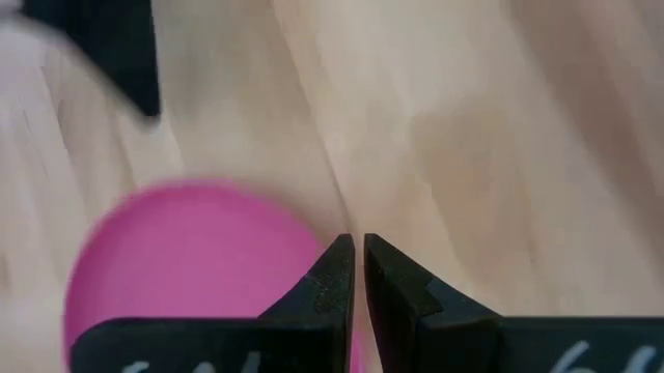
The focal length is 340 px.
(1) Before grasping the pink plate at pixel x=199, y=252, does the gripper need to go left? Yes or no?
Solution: Yes
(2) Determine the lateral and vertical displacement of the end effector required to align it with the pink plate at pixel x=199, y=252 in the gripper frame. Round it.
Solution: Left by 9 centimetres; down by 6 centimetres
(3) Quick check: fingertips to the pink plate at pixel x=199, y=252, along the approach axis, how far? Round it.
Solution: 9 centimetres
